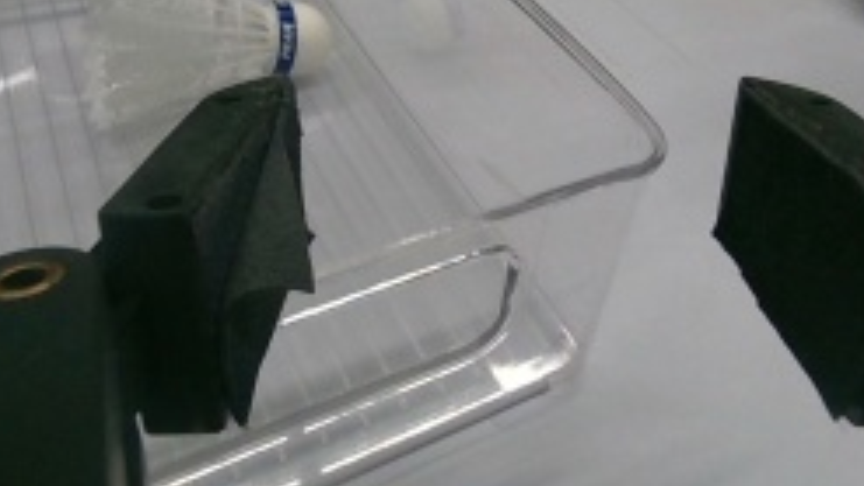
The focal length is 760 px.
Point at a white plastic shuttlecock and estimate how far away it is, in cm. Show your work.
Position in the image: (190, 36)
Edge pixels: (92, 27), (330, 27)
Size in pixels = 330 − 92 = 238 px
Physical size ≈ 7.6 cm
Depth = focal length × physical size / size in pixels = 760 × 7.6 / 238 = 24.3 cm
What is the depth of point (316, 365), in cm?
19.5
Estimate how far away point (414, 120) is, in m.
0.27
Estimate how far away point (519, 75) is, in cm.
20.1
